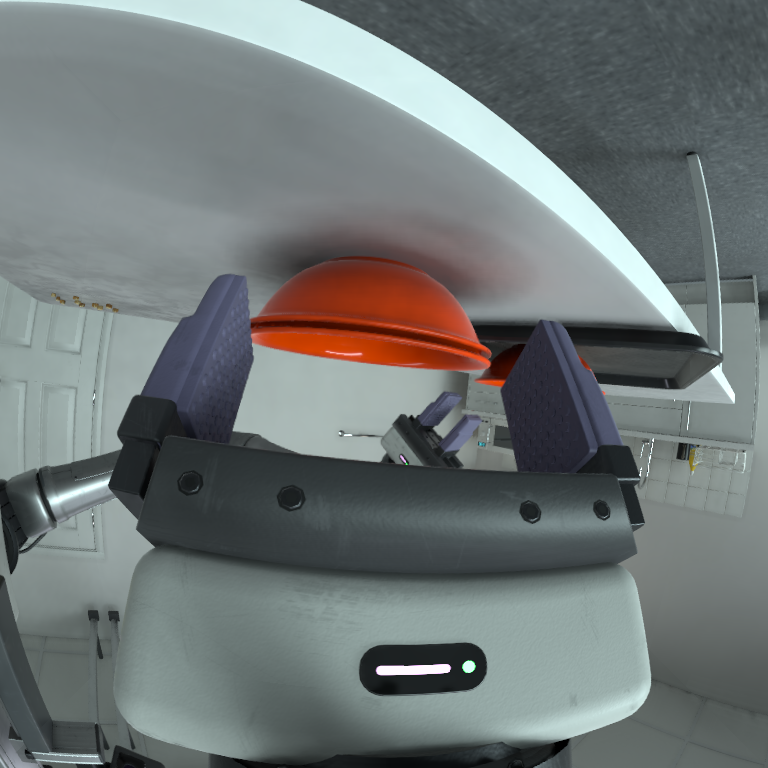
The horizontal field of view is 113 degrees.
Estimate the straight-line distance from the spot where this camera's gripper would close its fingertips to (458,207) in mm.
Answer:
59

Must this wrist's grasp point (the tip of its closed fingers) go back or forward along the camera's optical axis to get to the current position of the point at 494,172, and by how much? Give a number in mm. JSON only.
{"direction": "back", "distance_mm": 22}

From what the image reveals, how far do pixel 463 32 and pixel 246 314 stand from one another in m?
0.945

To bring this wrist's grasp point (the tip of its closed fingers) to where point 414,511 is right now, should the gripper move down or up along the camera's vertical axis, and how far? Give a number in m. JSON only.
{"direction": "down", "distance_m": 0.037}

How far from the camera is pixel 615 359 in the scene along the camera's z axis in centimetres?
40.8

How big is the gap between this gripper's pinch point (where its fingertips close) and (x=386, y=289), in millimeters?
58

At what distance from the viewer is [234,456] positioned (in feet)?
0.210

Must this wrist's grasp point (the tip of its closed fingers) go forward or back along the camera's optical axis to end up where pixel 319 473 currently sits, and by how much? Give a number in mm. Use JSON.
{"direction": "back", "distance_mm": 65}

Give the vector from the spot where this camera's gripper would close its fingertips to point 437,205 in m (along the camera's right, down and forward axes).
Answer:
(0.018, -0.053, 0.007)

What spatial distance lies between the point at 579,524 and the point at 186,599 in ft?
0.230

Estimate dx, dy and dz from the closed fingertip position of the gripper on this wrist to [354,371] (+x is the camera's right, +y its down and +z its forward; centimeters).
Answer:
(-21.4, -7.4, 266.0)

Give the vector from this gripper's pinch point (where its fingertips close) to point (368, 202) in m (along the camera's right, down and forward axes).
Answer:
(-0.008, -0.056, 0.012)

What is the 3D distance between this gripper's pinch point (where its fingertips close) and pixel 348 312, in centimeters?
4.7

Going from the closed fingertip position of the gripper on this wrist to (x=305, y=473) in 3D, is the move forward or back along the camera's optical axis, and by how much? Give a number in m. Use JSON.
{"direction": "back", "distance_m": 0.066}

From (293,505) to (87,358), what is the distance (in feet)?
7.831

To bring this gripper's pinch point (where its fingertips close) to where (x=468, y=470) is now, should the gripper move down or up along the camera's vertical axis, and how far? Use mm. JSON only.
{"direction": "down", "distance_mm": 32}

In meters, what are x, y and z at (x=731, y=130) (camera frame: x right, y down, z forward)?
(0.963, -0.703, 0.602)

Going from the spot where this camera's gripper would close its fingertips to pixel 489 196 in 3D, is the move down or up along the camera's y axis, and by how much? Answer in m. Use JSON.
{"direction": "up", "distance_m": 0.051}

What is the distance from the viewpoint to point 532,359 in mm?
125

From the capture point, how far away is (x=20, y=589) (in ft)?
4.682
